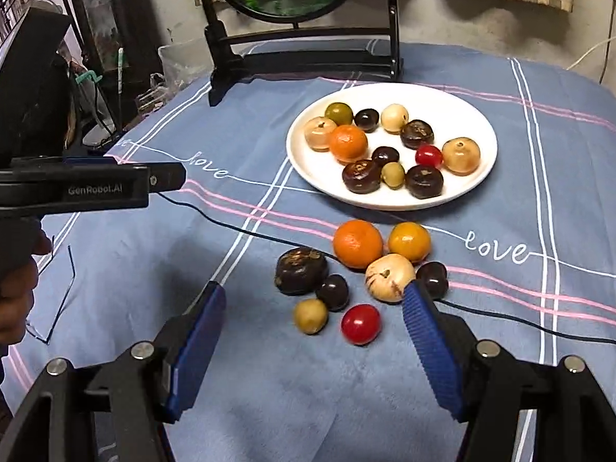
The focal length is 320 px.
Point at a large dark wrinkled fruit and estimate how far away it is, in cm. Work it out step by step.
Position in the image: (301, 269)
Endpoints: (276, 271), (328, 271)
Apparent span = 328 - 276 = 52 px
Real span: about 4.5 cm
Distance = focal length * real span / apparent span = 320 * 4.5 / 52 = 27.7 cm
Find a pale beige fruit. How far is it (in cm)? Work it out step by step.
Position in the image: (391, 273)
Endpoints: (375, 298), (401, 256)
Apparent span = sqrt((401 - 375)^2 + (298 - 256)^2) = 49 px
Real span: about 4.0 cm
Distance = focal length * real span / apparent span = 320 * 4.0 / 49 = 26.1 cm
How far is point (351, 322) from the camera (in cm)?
22.8
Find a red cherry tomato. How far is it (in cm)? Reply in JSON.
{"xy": [362, 320], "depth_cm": 22.6}
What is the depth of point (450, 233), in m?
0.292
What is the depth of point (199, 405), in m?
0.208
